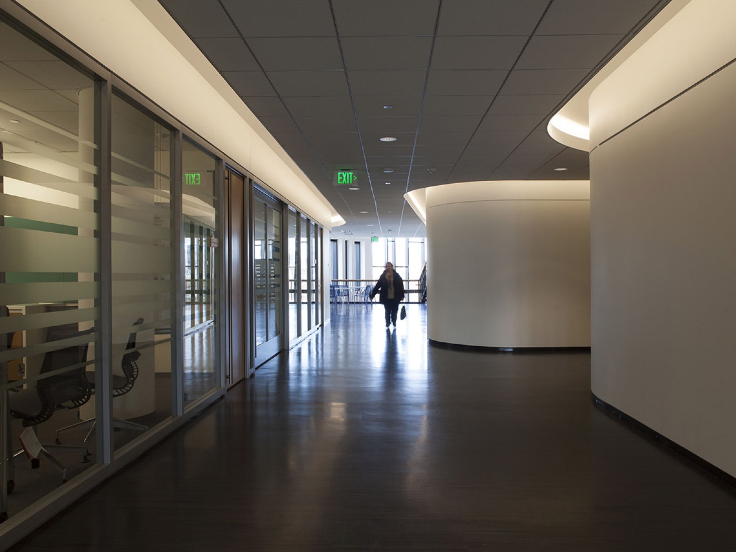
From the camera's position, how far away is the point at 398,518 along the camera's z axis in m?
3.12

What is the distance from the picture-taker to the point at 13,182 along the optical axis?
284 cm

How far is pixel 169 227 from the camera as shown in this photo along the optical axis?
4.79 metres

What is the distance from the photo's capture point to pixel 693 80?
3.91 meters

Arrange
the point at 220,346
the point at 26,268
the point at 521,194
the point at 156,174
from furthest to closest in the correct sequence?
the point at 521,194 → the point at 220,346 → the point at 156,174 → the point at 26,268

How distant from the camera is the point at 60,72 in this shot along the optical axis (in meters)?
3.39

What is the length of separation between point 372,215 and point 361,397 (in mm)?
10258

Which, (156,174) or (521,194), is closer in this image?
(156,174)

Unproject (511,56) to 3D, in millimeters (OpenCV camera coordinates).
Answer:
(1131, -1727, 4279)

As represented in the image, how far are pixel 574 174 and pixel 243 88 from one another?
6.01 m

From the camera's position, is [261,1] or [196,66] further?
[196,66]

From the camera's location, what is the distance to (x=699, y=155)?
3.86m

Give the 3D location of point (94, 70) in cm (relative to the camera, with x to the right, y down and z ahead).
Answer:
(-174, -131, 352)

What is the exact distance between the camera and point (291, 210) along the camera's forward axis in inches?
417

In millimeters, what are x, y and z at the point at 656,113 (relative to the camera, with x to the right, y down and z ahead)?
(2375, -1335, 4444)

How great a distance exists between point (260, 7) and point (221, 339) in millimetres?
3665

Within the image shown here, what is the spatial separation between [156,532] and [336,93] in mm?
3861

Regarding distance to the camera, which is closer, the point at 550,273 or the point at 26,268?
the point at 26,268

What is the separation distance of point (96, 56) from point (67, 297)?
5.11 ft

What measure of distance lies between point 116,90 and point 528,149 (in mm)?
5159

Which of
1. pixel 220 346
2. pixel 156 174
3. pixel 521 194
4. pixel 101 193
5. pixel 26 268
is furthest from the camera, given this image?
pixel 521 194

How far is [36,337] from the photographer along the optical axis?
9.92 ft

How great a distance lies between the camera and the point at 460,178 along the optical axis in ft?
31.0
